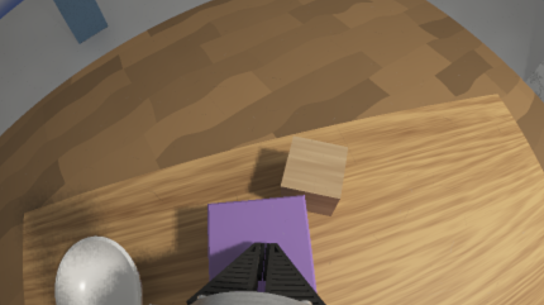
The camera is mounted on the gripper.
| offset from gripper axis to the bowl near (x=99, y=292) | 0.146 meters to the left / 0.073 meters down |
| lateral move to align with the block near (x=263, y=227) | 0.002 meters to the left |
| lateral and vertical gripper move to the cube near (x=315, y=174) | 0.030 meters to the right / 0.015 meters up |
